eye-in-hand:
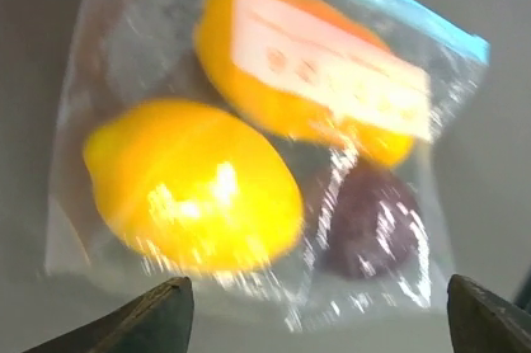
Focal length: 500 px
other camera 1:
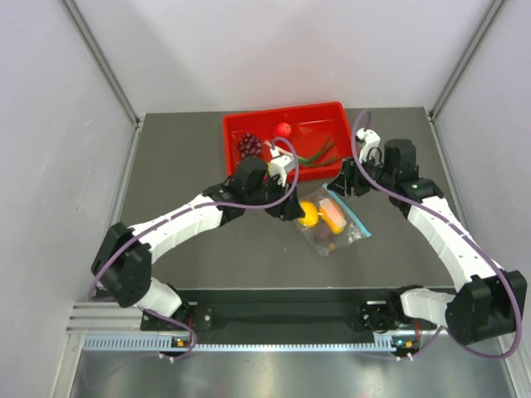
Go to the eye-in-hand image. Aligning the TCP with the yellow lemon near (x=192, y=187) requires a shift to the left.
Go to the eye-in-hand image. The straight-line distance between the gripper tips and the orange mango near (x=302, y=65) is 98 millimeters.
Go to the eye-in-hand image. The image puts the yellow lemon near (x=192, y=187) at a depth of 177 millimeters.
